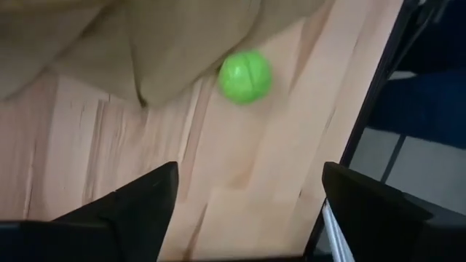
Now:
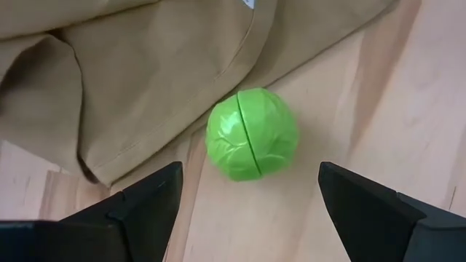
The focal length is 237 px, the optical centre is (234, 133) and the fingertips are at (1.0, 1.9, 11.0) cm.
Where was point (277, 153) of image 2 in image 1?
[262, 89]
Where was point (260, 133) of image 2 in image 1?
[257, 78]
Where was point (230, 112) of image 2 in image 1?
[240, 65]
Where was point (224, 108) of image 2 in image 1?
[235, 63]
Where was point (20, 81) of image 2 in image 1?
[92, 31]
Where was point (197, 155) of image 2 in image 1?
[206, 90]
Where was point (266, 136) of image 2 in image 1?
[260, 80]
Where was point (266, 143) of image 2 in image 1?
[259, 84]
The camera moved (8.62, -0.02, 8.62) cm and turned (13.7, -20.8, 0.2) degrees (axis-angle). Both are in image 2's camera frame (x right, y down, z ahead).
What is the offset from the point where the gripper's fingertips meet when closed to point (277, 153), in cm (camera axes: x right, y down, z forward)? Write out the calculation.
Match in image 1: (262, 89)
Lens distortion: small
With the camera's turn undone = (262, 89) rotated by (-13.7, 20.8, -0.2) degrees = (357, 145)
Shift in x = 357 - 277 = 80 px
Pixels from centre = 357 - 234 = 123 px
Depth = (focal length * move right - pixels from centre * move ahead) / shift = (237 * 8.62 - 123 * 8.62) / 80 = (2042.94 - 1060.26) / 80 = 982.68 / 80 = 12.3 cm
Right of the camera = (x - centre x) * depth / focal length = (277 - 234) * 12.3 / 237 = 2.2 cm
Down from the camera = (y - centre y) * depth / focal length = (153 - 133) * 12.3 / 237 = 1.0 cm
From the fingertips = (right, down, depth) - fingertips = (2.2, 1.0, 12.3) - (1.0, 1.9, 11.0) = (1.2, -0.9, 1.3) cm
Between the fingers? maybe
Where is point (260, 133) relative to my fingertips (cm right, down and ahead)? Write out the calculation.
Match in image 1: (257, 78)
Lens distortion: small
With the camera's turn undone = (257, 78) rotated by (-13.7, 20.8, -0.2) degrees = (350, 133)
Shift in x = 350 - 260 = 90 px
Pixels from centre = 350 - 234 = 116 px
Depth = (focal length * move right - pixels from centre * move ahead) / shift = (237 * 8.62 - 116 * 8.62) / 90 = (2042.94 - 999.92) / 90 = 1043.02 / 90 = 11.6 cm
Right of the camera = (x - centre x) * depth / focal length = (260 - 234) * 11.6 / 237 = 1.3 cm
Down from the camera = (y - centre y) * depth / focal length = (133 - 133) * 11.6 / 237 = 0.0 cm
From the fingertips = (right, down, depth) - fingertips = (1.3, 0.0, 11.6) - (1.0, 1.9, 11.0) = (0.3, -1.9, 0.6) cm
Between the fingers? maybe
